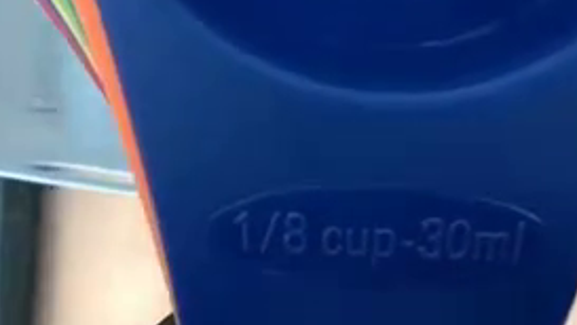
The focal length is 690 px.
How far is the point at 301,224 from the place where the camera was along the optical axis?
6.0 cm

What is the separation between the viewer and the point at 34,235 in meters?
0.327

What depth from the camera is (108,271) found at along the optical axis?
0.318 m

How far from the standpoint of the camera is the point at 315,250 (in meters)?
0.061

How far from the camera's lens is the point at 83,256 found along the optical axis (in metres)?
0.322

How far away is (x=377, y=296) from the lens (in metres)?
0.063

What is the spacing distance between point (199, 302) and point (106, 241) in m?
0.266

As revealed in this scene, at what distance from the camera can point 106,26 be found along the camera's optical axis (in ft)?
0.179

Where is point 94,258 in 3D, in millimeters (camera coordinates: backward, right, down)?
(-321, -92, 46)

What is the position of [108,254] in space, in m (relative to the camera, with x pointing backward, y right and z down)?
(-0.318, -0.085, 0.043)

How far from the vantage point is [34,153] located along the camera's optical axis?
0.270 m

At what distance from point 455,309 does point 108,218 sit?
273 millimetres

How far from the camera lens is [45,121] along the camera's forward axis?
0.301 metres

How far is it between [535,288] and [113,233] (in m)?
0.276

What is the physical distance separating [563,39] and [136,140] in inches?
1.38

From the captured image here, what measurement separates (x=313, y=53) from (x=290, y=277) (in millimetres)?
21

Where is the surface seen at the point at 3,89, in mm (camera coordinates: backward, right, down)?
(-280, -117, -30)
